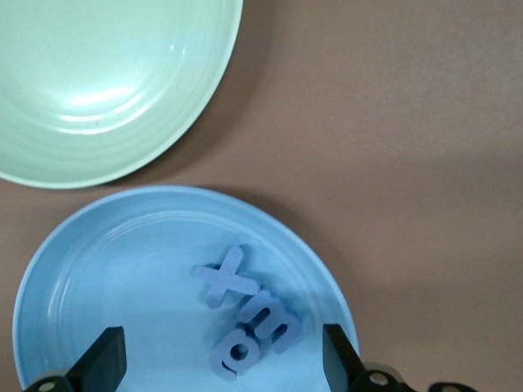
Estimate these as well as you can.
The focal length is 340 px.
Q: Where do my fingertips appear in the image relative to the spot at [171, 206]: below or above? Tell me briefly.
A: The fingertips appear below the spot at [171, 206] in the image.
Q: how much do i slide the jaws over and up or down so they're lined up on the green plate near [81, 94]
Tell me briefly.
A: Just 8.5 cm left and 12.2 cm up.
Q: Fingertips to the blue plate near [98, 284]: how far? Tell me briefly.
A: Something like 9.1 cm.
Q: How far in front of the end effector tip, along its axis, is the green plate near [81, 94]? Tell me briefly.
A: The green plate near [81, 94]: 4.5 cm.
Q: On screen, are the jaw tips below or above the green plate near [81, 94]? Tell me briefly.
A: In the picture, the jaw tips are below the green plate near [81, 94].
